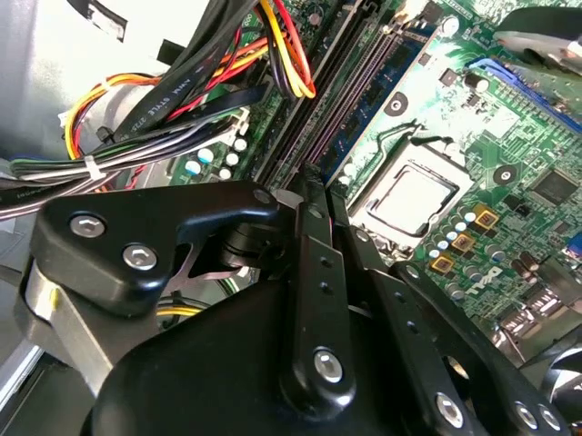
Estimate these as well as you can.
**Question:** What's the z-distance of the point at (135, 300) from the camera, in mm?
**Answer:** 68

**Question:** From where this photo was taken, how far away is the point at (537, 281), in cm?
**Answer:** 22.9

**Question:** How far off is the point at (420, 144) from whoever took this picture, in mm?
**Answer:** 178

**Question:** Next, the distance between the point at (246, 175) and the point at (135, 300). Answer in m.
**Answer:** 0.119

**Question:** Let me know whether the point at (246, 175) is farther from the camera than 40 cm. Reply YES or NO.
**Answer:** NO

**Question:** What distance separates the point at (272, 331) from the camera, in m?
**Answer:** 0.075

